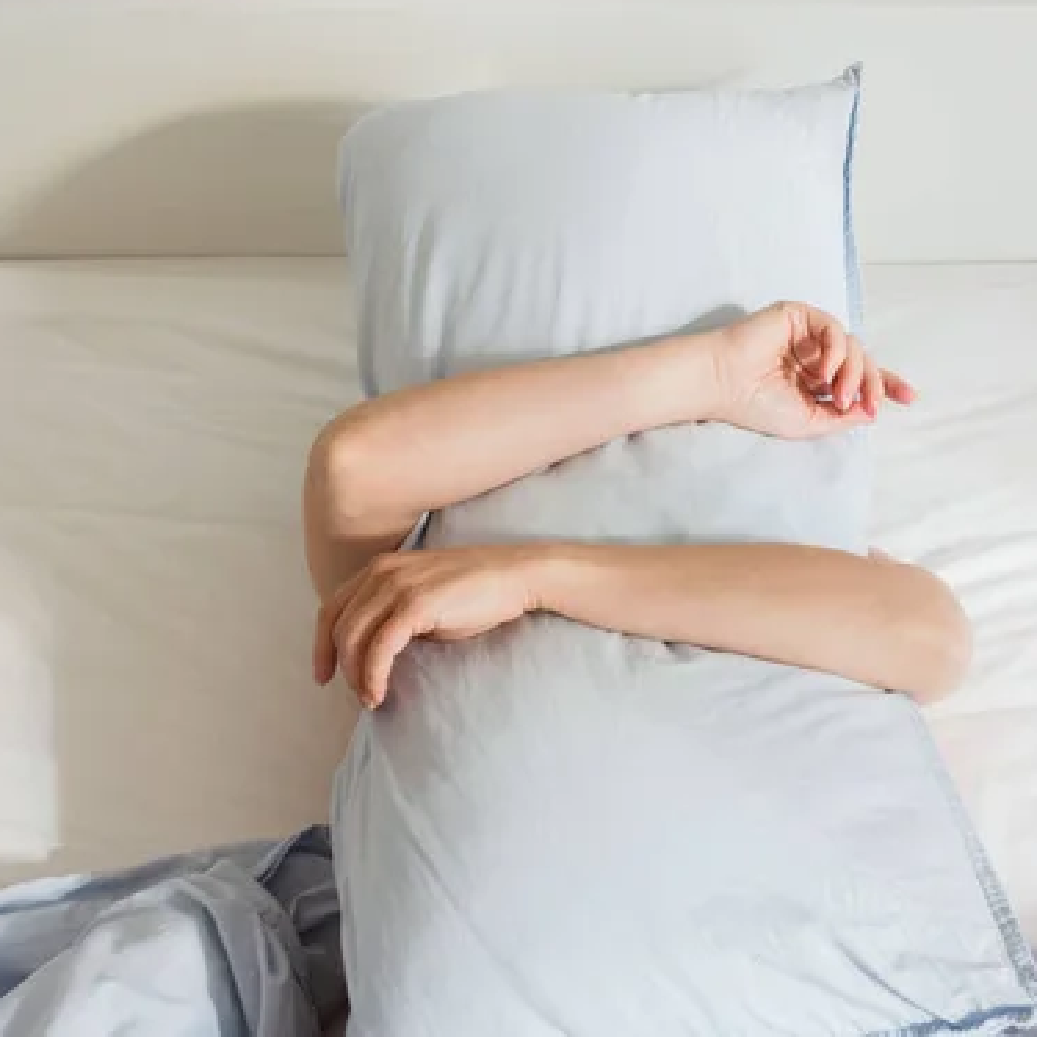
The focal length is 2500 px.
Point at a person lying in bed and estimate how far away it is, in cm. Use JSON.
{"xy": [615, 582], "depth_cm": 138.3}
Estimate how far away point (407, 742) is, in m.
1.344
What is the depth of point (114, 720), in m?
1.534
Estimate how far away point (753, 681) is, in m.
1.375
